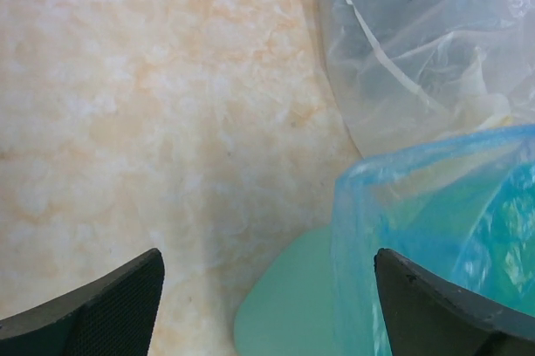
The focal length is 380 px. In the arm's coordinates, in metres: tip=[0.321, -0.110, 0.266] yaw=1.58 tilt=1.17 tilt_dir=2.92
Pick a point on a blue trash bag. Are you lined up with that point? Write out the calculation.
Blue trash bag: at (488, 202)
Spot straight below the gripper: (148, 284)
Gap right in the image ≈ 0.132 m
Gap up in the image ≈ 0.037 m
Image right, in the arm's axes = (cos(yaw), sin(yaw)) = (cos(1.58), sin(1.58)) = (-0.009, 1.000)
Image up, in the arm's axes = (-sin(yaw), cos(yaw)) = (-1.000, -0.009)
Move = gap right * image right + gap up * image up = 0.132 * (-0.009, 1.000) + 0.037 * (-1.000, -0.009) = (-0.038, 0.132) m
Target = tip + move = (0.321, -0.110) + (-0.038, 0.132) = (0.283, 0.022) m
Length of the move = sqrt((-0.038)^2 + 0.132^2) = 0.137 m
Lined up (within 0.02 m)? 0.137 >= 0.02, so no
